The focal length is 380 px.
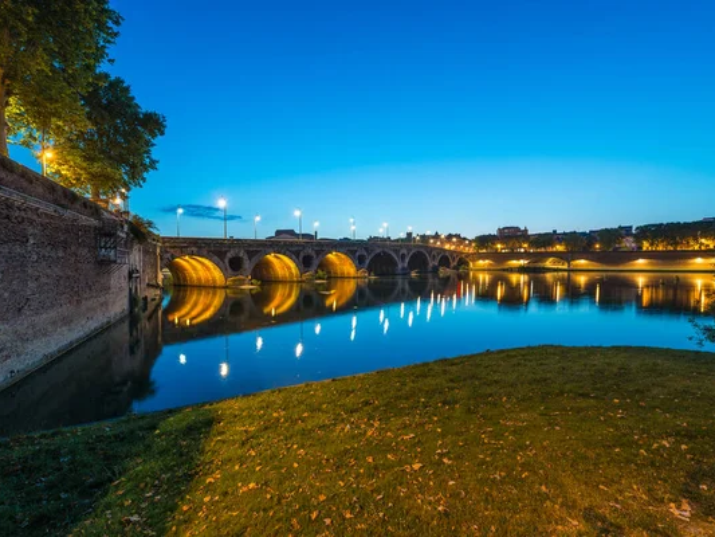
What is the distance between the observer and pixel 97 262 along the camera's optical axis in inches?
953

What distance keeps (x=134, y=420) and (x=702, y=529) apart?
44.1 ft

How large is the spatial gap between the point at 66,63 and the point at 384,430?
25109mm

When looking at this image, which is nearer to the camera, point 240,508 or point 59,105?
point 240,508

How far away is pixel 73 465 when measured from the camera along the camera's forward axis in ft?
27.3

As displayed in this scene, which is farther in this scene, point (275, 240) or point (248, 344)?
point (275, 240)

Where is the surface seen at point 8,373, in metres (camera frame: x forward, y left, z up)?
(14.64, 13.47, -4.06)

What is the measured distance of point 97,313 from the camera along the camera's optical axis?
968 inches

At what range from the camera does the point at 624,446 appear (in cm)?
725

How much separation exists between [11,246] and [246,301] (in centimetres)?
3261

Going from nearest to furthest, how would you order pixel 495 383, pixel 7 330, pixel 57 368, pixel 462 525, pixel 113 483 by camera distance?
1. pixel 462 525
2. pixel 113 483
3. pixel 495 383
4. pixel 7 330
5. pixel 57 368

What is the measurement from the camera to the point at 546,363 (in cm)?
1482

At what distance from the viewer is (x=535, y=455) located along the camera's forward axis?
7121mm

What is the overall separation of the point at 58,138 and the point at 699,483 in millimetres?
36608

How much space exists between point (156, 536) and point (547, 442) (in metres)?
7.11

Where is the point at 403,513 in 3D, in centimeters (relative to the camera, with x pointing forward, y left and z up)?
(586, -69, -373)

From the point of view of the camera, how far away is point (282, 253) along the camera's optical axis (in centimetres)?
6939

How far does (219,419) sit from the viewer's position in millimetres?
11090

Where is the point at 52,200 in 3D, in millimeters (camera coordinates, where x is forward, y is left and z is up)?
(18775, 15058, 3348)

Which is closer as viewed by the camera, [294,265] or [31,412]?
[31,412]

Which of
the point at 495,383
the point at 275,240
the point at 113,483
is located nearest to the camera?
the point at 113,483

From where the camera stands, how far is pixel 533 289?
68785 millimetres

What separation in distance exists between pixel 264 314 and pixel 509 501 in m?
34.5
